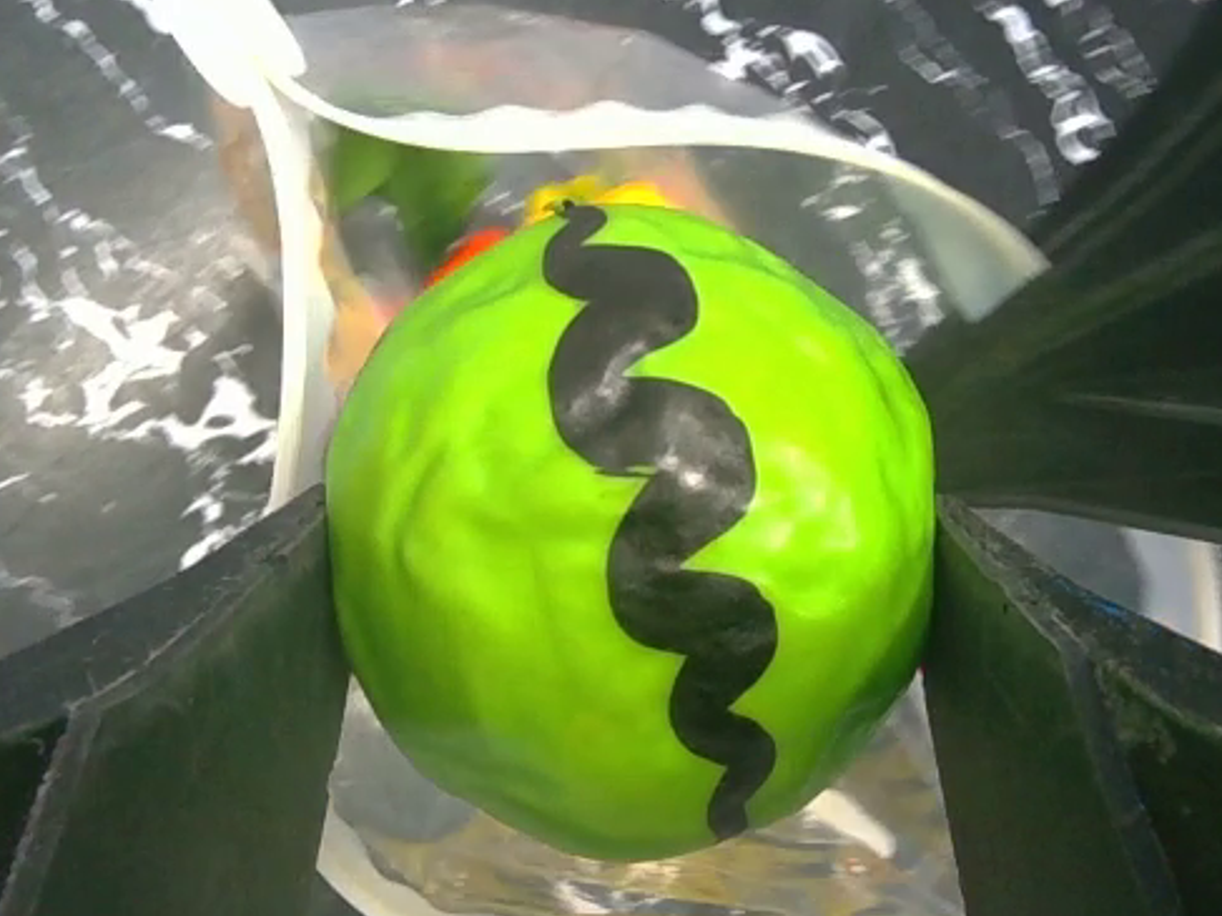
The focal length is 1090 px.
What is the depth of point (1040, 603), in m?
0.102
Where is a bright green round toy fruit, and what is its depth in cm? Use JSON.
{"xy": [633, 445], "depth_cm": 10.9}
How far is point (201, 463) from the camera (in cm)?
35.8
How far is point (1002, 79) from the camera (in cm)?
50.5
